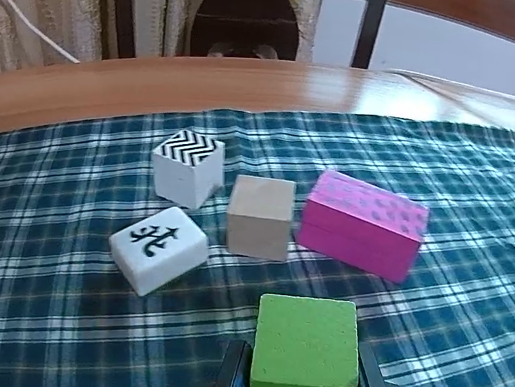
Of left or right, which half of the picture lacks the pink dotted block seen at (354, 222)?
Left.

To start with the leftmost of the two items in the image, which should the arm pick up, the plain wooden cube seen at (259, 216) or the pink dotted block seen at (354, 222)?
The plain wooden cube.

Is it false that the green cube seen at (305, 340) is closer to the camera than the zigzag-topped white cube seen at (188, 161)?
No.

